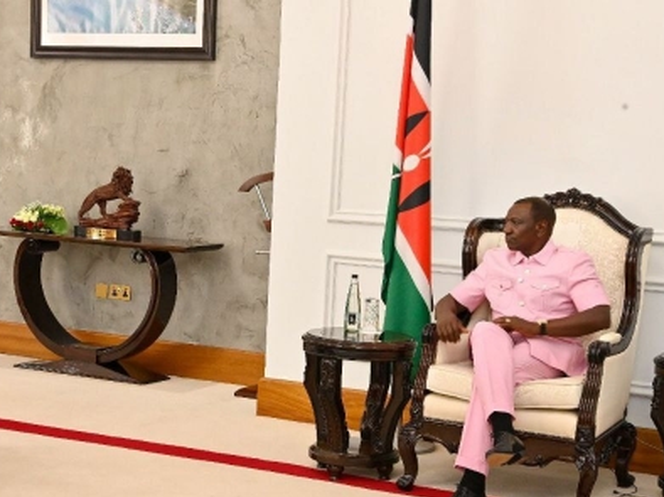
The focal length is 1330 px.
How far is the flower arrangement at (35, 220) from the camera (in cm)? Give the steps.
Opposite edges: (9, 220), (68, 226)
Real size ≈ 33.2 cm
Apparent size = √((68 - 9)² + (226 - 220)²) = 59 px
Depth = focal length × real size / apparent size = 1330 × 33.2 / 59 = 748.4 cm
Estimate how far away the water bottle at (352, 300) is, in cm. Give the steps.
Opposite edges: (354, 274), (352, 333)
Real size ≈ 24.1 cm
Apparent size = √((354 - 352)² + (333 - 274)²) = 59 px
Depth = focal length × real size / apparent size = 1330 × 24.1 / 59 = 543.3 cm
